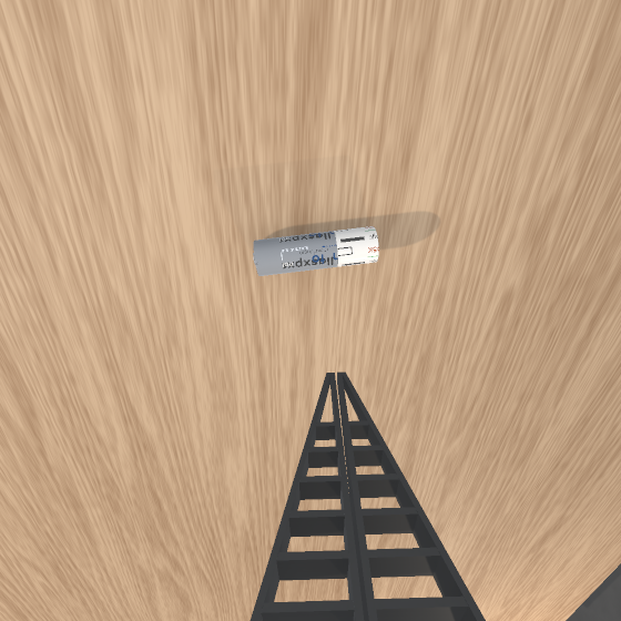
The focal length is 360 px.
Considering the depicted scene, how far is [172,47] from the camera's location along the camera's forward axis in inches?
6.56

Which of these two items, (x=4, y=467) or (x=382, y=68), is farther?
(x=4, y=467)

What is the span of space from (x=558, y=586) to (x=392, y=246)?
0.605 m

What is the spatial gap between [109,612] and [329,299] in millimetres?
502

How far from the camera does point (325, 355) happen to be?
0.267 metres

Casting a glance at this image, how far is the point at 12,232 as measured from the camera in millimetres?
203

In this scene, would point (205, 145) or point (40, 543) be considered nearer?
point (205, 145)

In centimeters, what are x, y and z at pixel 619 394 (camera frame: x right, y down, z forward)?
(26.9, 7.3, 31.7)

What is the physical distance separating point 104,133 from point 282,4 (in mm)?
104

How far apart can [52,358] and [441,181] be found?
0.907 ft

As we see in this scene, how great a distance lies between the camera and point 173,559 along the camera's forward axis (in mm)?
395

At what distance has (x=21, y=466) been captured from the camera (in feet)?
0.986

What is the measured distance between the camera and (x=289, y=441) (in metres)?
0.313

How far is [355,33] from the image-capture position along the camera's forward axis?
170mm

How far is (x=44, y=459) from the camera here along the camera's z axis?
0.299 meters

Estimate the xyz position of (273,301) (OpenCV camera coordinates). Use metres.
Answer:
(-0.024, -0.006, 0.240)

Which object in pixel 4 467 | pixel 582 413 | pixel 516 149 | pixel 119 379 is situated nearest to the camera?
pixel 516 149
